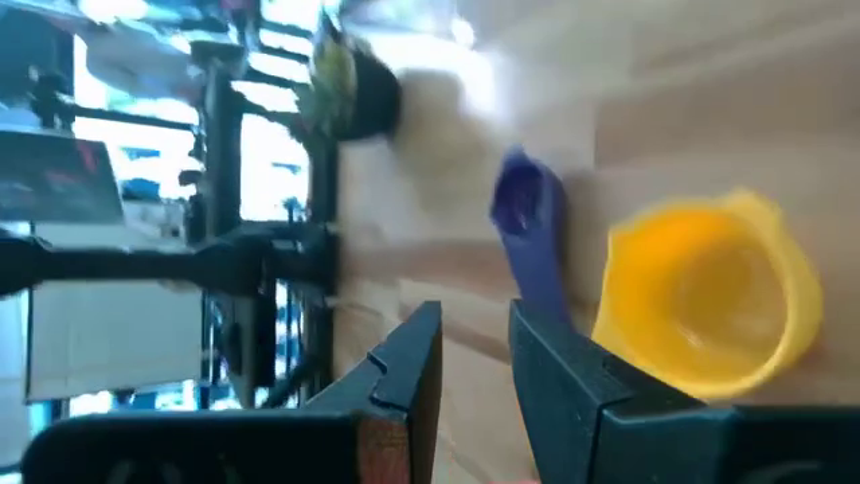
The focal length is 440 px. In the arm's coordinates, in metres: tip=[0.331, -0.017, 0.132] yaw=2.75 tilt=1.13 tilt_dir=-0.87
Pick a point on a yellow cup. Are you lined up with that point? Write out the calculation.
Yellow cup: at (706, 303)
Where the gripper would land, going straight down: (768, 301)
Gap right in the picture ~ -0.024 m
Gap up in the picture ~ -0.002 m
Picture right, in the arm's axes = (cos(yaw), sin(yaw)) = (cos(2.75), sin(2.75)) = (-0.924, 0.382)
Picture up, in the arm's axes = (-sin(yaw), cos(yaw)) = (-0.382, -0.924)
Move = gap right * picture right + gap up * picture up = -0.024 * (-0.924, 0.382) + (-0.002) * (-0.382, -0.924) = (0.023, -0.007) m
New position = tip + move = (0.331, -0.017) + (0.023, -0.007) = (0.354, -0.024) m
Length of the move = sqrt(0.023**2 + (-0.007)**2) = 0.024 m
Lined up (within 0.02 m)? 0.024 >= 0.02, so no
